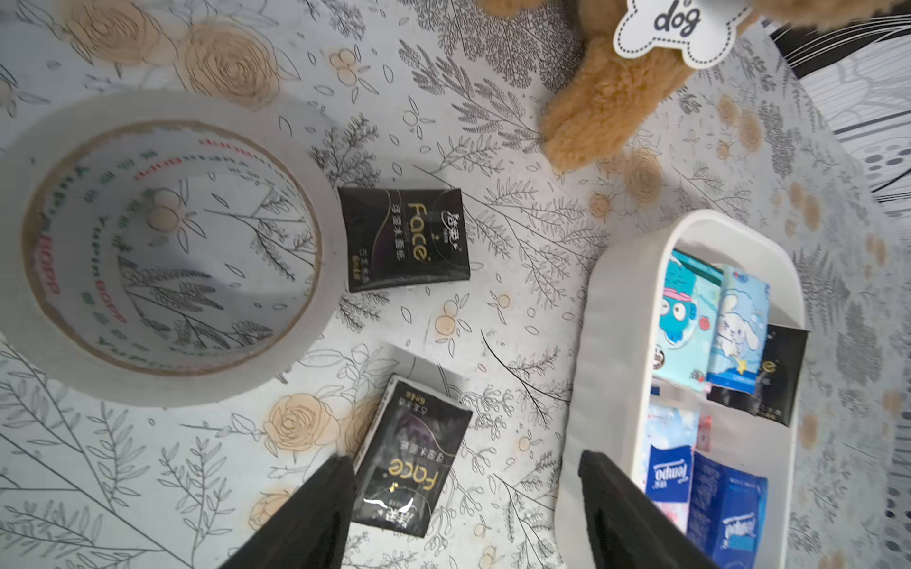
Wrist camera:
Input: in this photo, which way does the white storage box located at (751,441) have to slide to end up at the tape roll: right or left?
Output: Left.
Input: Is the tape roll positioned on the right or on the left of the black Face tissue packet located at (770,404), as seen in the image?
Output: Left.
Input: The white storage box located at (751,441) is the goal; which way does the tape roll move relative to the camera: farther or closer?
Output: Farther.
